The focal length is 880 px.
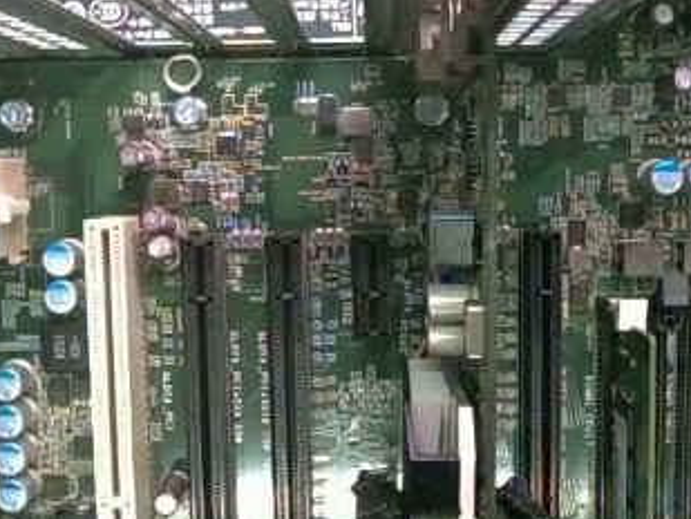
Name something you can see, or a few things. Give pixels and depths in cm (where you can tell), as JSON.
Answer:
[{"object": "green motherboard", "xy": [316, 139], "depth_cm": 21.4}, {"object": "gpu", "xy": [441, 453]}]

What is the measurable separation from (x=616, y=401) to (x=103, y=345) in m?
0.125

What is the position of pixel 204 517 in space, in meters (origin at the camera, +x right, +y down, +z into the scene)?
(-0.035, 0.064, 0.222)

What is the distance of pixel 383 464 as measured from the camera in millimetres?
221

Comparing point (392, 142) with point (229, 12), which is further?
point (392, 142)

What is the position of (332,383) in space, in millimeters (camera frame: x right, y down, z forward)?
(-3, 31, 220)

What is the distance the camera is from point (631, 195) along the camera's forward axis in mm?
213

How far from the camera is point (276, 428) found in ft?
0.725

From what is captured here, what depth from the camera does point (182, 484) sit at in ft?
0.721

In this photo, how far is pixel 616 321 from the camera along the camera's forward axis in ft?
0.649

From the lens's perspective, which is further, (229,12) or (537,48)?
(537,48)

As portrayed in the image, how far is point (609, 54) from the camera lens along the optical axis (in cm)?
21.0

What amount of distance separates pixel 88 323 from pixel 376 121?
0.272 feet

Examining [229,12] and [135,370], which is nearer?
[229,12]

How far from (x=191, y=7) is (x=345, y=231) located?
0.071m

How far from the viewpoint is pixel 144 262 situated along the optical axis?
0.709ft

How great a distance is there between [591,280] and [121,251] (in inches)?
4.44

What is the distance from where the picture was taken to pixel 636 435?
0.217 metres
